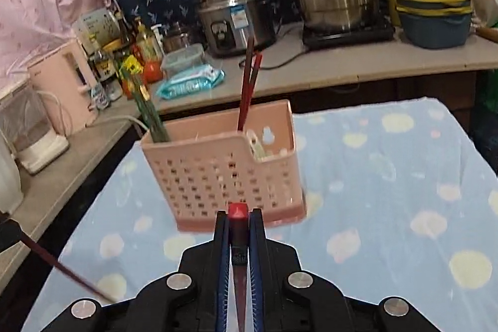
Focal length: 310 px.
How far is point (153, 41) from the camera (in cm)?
117.3
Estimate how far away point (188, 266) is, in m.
0.089
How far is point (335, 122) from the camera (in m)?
0.566
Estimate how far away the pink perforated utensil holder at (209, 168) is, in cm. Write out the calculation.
True span ~ 18.1 cm
Edge pixels: (158, 184), (297, 159)
Apparent span = sqrt((297 - 158)**2 + (184 - 159)**2) = 141 px
Depth = focal length * true span / apparent span = 310 * 18.1 / 141 = 39.8 cm
